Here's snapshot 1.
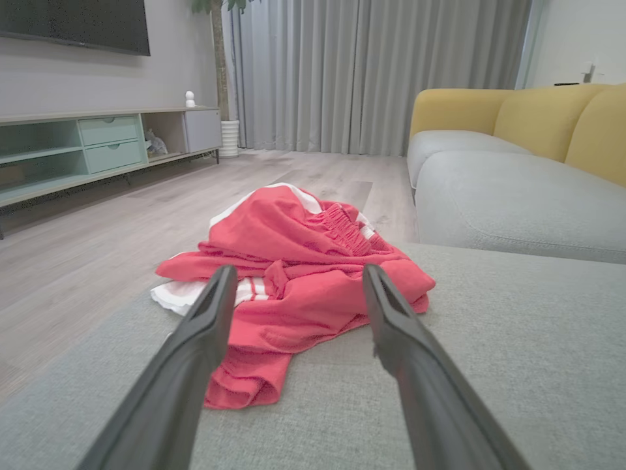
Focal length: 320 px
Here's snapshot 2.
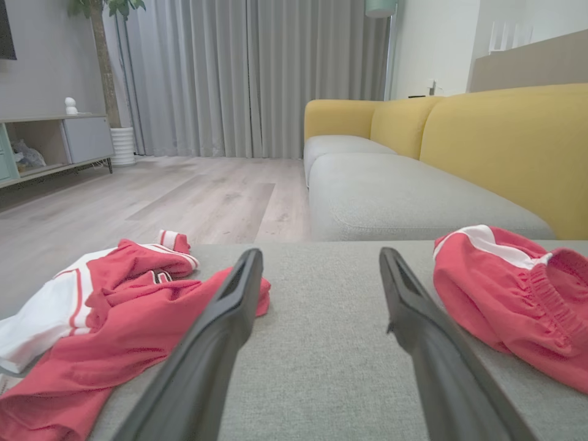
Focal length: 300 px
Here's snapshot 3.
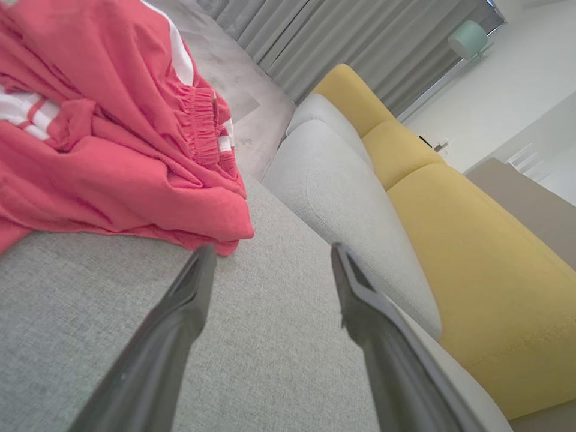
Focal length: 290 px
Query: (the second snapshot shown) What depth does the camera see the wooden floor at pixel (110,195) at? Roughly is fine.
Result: 2.1 meters
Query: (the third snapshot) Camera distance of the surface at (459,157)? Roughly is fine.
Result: 2.0 meters
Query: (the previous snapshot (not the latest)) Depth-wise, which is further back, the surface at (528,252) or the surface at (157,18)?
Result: The surface at (157,18)
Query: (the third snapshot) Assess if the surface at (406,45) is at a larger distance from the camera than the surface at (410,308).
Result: Yes
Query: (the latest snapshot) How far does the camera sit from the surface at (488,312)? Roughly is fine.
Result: 0.8 meters
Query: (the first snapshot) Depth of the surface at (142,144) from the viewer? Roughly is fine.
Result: 2.0 meters
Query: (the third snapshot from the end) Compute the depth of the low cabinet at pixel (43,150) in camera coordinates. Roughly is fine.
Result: 1.5 meters
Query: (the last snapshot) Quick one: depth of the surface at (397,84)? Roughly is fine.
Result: 3.4 meters
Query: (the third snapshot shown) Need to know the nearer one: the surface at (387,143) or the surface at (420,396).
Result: The surface at (420,396)
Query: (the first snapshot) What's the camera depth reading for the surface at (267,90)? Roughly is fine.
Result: 3.6 meters
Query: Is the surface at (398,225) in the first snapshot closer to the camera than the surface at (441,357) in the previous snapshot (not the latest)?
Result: No
